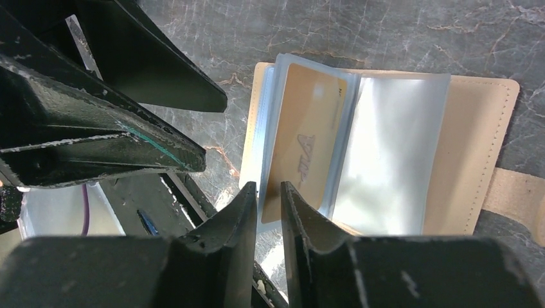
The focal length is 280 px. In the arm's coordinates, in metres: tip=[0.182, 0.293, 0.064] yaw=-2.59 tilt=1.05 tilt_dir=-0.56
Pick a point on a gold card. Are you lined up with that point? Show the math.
Gold card: at (315, 90)
Going straight down, the gripper lands at: (268, 186)
Offset right in the image ≈ 0.023 m
Offset up in the image ≈ 0.051 m
Image right, in the arm's axes = (cos(yaw), sin(yaw)) = (cos(-2.59), sin(-2.59)) = (-0.852, -0.524)
Image up, in the arm's axes = (-sin(yaw), cos(yaw)) = (0.524, -0.852)
Move = offset right × image right + offset up × image up = 0.023 × (-0.852, -0.524) + 0.051 × (0.524, -0.852) = (0.007, -0.056) m
Target = tip + move = (0.182, 0.293) + (0.007, -0.056) = (0.189, 0.237) m
Length of the move = √(0.007² + (-0.056)²) = 0.056 m
Lined up (within 0.02 m)? 0.056 ≥ 0.02, so no
